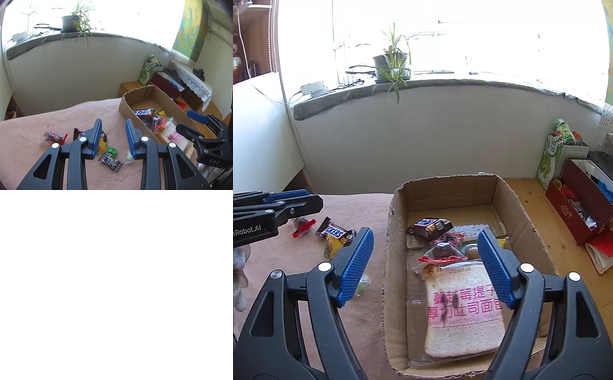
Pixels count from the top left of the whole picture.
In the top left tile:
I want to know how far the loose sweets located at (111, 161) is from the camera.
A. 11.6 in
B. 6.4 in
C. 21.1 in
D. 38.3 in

B

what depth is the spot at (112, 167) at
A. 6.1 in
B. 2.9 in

A

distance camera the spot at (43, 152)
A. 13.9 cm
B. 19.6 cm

A

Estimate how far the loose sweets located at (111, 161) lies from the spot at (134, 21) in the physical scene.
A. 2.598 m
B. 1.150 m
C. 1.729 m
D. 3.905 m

C

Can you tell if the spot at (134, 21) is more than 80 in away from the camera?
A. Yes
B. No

B

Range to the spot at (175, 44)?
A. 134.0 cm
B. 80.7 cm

B

